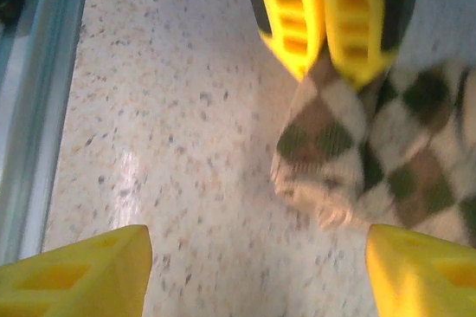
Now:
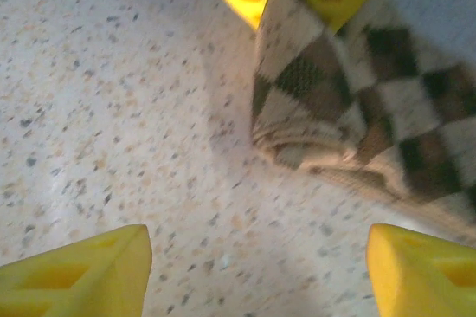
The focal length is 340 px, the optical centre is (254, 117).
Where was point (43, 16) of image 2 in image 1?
[146, 88]
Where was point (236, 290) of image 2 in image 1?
out of view
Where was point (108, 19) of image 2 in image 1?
[201, 96]
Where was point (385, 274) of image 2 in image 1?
on the gripper
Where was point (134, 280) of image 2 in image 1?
on the gripper
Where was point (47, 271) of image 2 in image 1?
on the gripper
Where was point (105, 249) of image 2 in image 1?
on the gripper
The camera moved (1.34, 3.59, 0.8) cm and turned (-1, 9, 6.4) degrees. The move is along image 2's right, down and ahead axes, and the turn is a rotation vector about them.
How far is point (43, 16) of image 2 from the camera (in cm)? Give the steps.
Match in image 1: (146, 88)
Lens distortion: small
Without the rotation = (146, 88) rotated by (1, -9, -6.4) degrees = (80, 96)
Disparity in y = 96 - 16 = 80 px
Pixels from centre = 96 - 117 = -21 px
Depth = (focal length × move down - pixels from centre × move ahead) / disparity = (340 × 3.59 - (-21) × 0.8) / 80 = (1220.6 - (-16.8)) / 80 = 1237.4 / 80 = 15.5 cm
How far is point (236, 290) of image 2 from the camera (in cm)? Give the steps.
Match in image 1: out of view, so can't triangulate
Depth ≈ 11.4 cm
